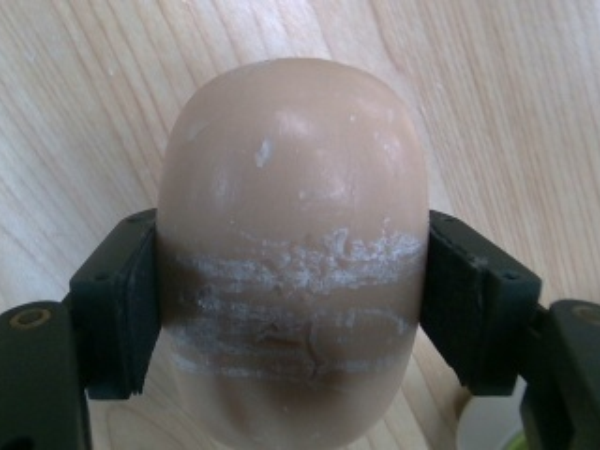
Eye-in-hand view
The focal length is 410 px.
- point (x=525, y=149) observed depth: 13.2 centimeters
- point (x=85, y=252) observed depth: 11.7 centimeters
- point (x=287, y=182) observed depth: 6.7 centimeters
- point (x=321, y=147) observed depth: 6.7 centimeters
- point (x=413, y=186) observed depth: 7.6 centimeters
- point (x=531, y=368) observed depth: 7.2 centimeters
